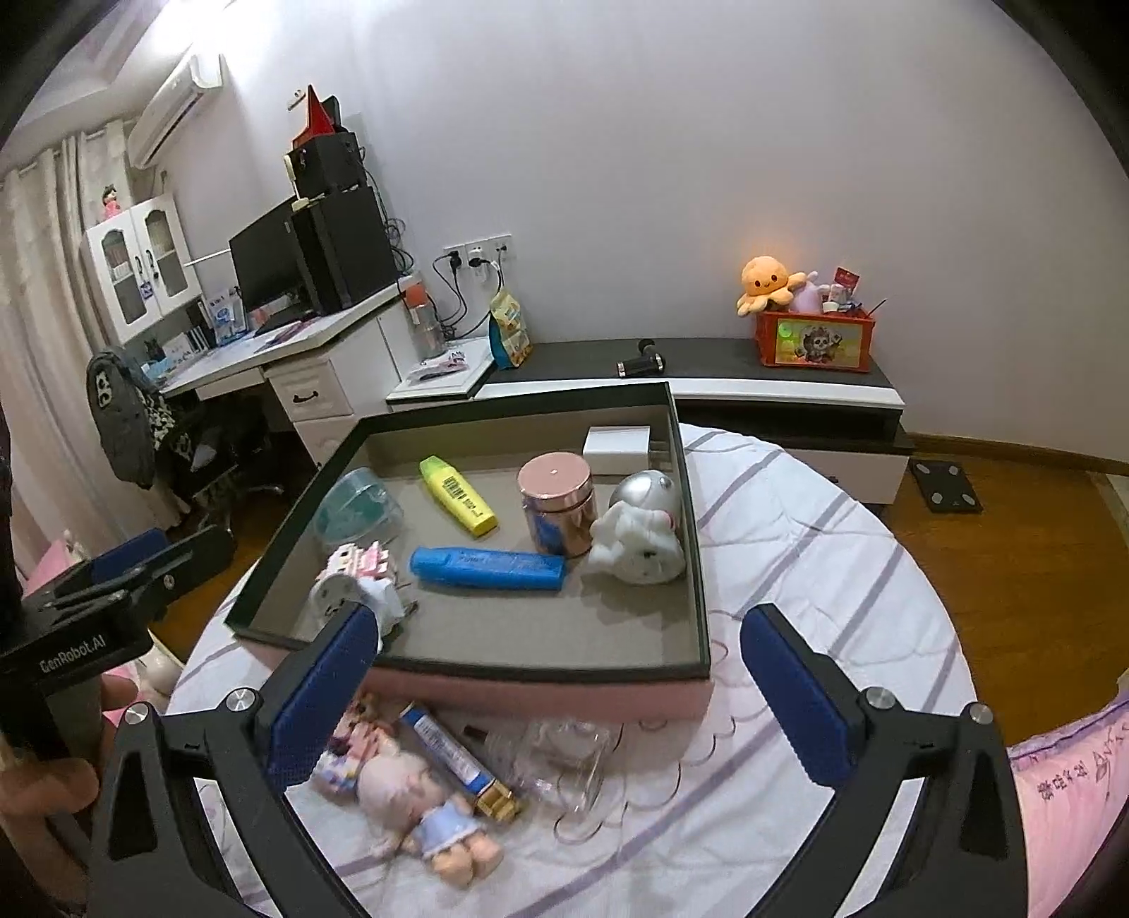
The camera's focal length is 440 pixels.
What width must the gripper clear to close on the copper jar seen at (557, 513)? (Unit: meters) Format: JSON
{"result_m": 0.042}

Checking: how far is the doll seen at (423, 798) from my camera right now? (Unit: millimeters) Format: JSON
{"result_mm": 150}

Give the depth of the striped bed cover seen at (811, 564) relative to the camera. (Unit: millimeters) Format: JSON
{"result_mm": 229}

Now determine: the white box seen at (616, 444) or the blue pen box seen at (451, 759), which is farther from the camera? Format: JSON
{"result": "white box"}

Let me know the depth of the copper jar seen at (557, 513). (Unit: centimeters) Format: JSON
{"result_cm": 25.2}

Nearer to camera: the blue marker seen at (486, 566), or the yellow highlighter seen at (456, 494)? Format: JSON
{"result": "blue marker"}

